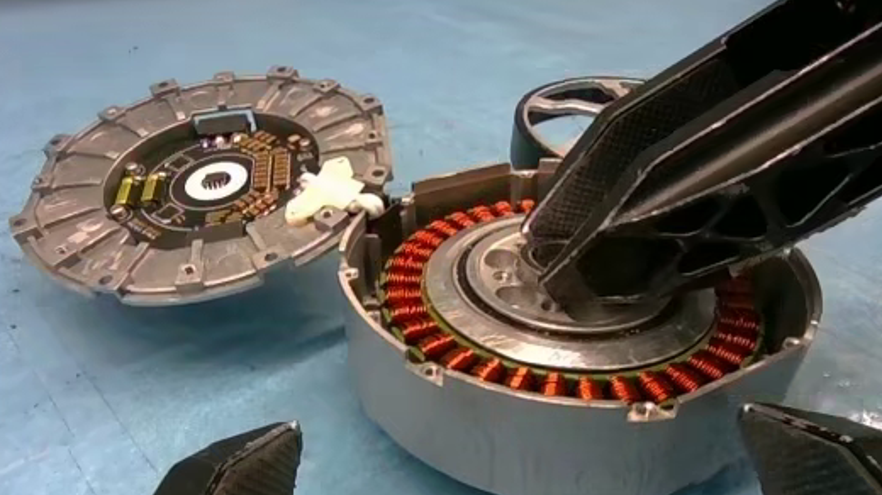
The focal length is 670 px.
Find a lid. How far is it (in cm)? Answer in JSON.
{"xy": [204, 183], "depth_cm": 17.0}
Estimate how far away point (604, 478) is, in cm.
10.9
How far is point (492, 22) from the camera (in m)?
0.402
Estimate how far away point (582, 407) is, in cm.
9.9
